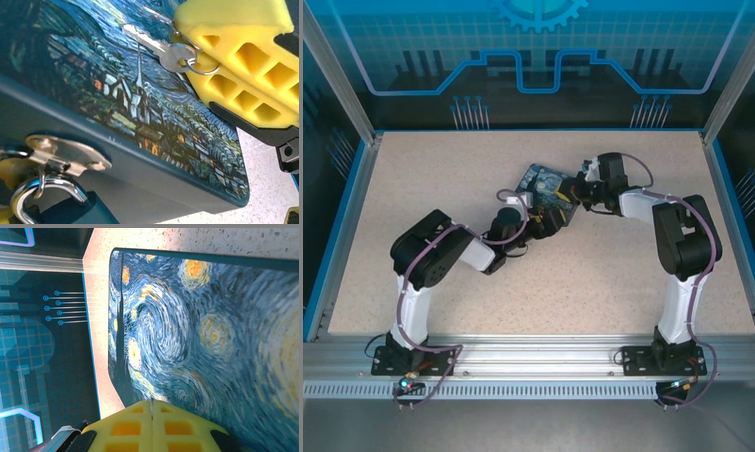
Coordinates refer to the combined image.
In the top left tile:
What is the depth gap between the gripper fingertips and the key at (x=151, y=43), along the approach direction only? Give it in centimeters.
2.8
Can you tell how far the silvery hasp at (x=62, y=155) is from the camera? Give it in centimeters.
6.4
Move the jaws to point at the silvery hasp at (x=62, y=155): how far each way? Give it in centimeters.
2.5 to the left, 3.7 up
If the jaws kept going straight ahead, would they pass within 3 cm of the key at (x=151, y=43)?
No.
